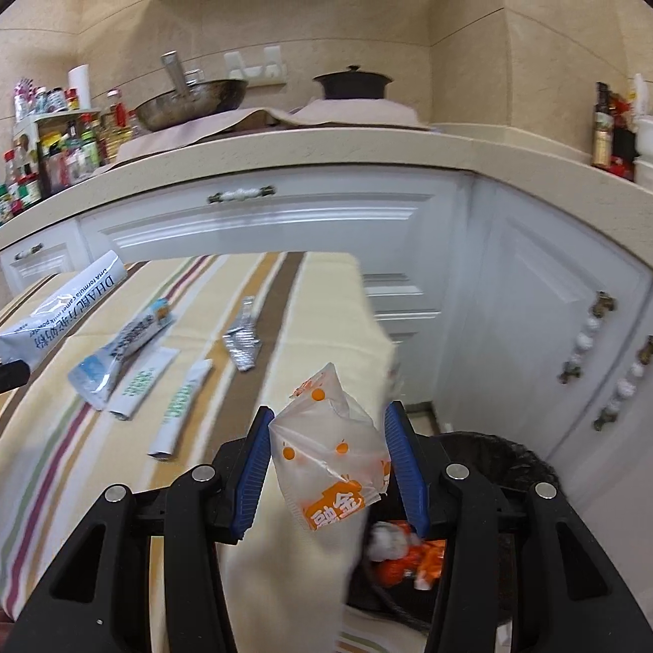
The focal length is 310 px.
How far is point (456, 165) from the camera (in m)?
0.44
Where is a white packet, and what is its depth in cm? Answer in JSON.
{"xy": [161, 450], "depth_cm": 16.9}
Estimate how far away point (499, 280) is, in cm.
45.7
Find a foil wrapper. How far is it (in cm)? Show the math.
Pixel: (239, 338)
Opposite edges: (222, 337), (255, 332)
Size in pixels = √((255 - 222)² + (337 - 332)²) = 33 px
True size ≈ 2.9 cm
Depth = focal length × true size / size in pixels = 310 × 2.9 / 33 = 27.2 cm
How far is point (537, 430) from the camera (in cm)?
35.3
